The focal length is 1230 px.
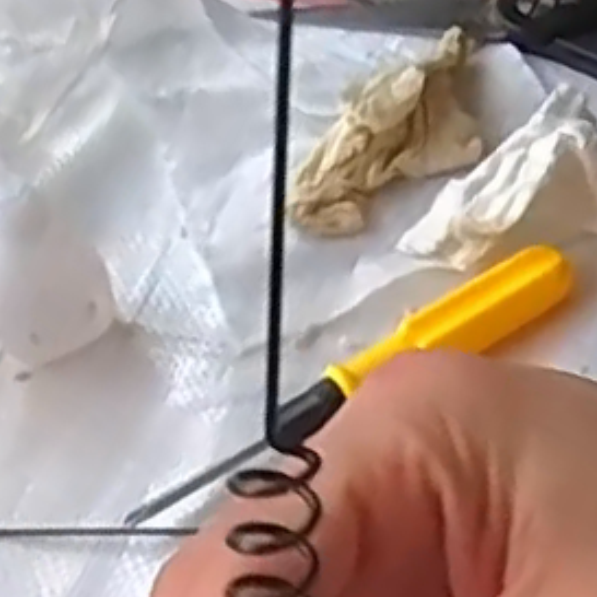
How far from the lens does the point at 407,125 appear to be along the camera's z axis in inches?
15.82

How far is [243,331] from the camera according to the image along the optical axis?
373 mm

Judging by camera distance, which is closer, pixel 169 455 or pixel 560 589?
pixel 560 589

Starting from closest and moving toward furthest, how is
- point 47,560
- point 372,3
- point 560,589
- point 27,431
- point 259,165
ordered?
point 560,589 → point 47,560 → point 27,431 → point 259,165 → point 372,3

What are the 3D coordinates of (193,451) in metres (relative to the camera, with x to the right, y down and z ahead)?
(-0.029, 0.043, 0.350)

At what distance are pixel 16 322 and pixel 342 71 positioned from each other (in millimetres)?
150

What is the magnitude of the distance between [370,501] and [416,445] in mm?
12

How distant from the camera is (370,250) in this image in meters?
0.39

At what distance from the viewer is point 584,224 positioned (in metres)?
0.38

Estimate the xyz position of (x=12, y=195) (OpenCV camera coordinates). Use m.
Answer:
(-0.077, -0.028, 0.333)

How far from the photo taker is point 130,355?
0.38 m

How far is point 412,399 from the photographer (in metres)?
0.20

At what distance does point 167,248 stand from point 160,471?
8.3cm

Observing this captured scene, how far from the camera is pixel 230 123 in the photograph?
16.76 inches

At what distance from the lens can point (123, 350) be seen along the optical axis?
1.250 ft

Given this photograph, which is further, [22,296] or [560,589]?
[22,296]

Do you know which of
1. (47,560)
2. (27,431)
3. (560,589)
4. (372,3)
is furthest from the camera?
(372,3)

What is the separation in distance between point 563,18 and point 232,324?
171mm

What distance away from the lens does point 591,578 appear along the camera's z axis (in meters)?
0.19

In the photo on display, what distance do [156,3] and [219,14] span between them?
0.097ft

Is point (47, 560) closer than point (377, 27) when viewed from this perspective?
Yes

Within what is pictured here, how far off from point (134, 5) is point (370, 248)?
147 mm

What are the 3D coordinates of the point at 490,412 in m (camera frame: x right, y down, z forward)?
(0.032, 0.019, 0.201)
